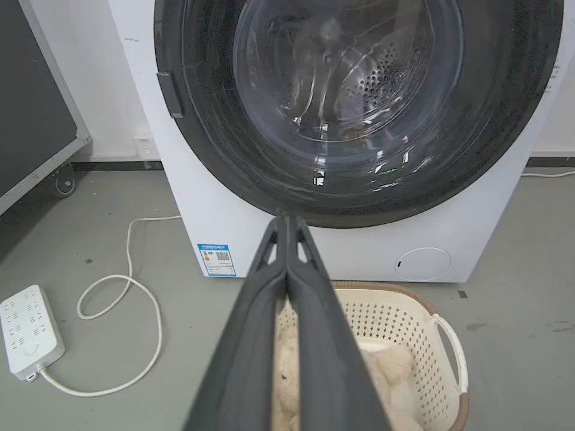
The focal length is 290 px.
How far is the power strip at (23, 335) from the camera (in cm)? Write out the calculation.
Actual size ~ 11.2 cm
Edges: (4, 343), (56, 324)
Size in the image = sqrt((56 - 4)**2 + (343 - 324)**2) = 55 px
Depth = focal length * actual size / size in the image = 290 * 11.2 / 55 = 59.1 cm
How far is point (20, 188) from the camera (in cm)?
87.5
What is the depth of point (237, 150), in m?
0.458
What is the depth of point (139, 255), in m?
0.831
